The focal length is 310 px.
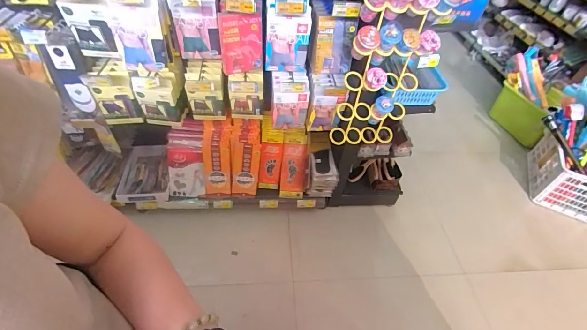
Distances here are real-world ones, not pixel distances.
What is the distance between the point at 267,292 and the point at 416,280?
63.5cm

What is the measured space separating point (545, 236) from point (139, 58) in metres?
1.902

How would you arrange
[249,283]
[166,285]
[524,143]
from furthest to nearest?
1. [524,143]
2. [249,283]
3. [166,285]

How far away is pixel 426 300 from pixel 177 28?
4.534ft

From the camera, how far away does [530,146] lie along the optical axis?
1922 mm

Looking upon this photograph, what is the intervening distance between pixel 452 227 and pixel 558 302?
0.480 meters

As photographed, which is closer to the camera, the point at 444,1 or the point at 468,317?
the point at 444,1

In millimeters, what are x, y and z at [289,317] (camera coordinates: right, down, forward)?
(-15, 577, 1154)

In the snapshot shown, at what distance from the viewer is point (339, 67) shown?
1064 mm

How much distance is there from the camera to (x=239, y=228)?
1.391 metres

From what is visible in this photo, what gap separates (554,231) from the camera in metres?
1.515

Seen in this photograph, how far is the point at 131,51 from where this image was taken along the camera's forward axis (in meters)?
0.897

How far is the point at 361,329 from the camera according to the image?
120.2 cm

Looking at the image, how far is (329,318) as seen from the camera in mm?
1177

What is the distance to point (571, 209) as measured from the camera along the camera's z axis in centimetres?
156.8

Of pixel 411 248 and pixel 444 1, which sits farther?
pixel 411 248

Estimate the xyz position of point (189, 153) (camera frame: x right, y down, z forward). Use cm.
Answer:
(-43.6, -5.0, 128.3)

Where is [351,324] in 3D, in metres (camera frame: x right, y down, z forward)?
(0.226, 0.624, 1.195)

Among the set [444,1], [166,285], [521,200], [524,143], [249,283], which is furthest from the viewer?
[524,143]

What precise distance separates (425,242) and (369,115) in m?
0.754

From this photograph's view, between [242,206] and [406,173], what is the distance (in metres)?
0.910

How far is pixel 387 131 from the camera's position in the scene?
47.06 inches

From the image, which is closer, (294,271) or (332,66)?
(332,66)
